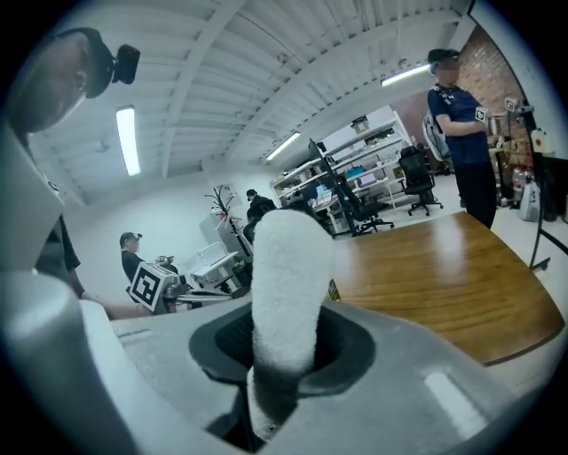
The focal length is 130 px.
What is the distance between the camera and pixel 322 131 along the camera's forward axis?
127.66 inches

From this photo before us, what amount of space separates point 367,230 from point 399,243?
2.14 m

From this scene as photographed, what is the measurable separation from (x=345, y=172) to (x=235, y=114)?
9.178 ft

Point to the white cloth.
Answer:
(287, 292)

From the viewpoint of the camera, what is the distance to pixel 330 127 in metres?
3.12

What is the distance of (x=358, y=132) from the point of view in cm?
248.2

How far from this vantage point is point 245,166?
3571 millimetres

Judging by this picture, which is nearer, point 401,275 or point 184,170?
point 401,275

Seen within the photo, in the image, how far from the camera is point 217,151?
267.2 cm

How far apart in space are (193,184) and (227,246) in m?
1.67

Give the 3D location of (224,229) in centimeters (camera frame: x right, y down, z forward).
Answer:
(-107.8, 3.0, 220.1)

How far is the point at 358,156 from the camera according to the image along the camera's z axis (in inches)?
104.47

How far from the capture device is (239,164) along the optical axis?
134.34 inches

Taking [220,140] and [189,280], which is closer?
[189,280]

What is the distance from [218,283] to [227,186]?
2.41 m

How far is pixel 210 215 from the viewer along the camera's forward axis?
2132mm

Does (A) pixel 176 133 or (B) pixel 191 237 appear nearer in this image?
(A) pixel 176 133

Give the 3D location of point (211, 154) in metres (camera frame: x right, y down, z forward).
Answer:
(-1.723, -1.706, 2.636)
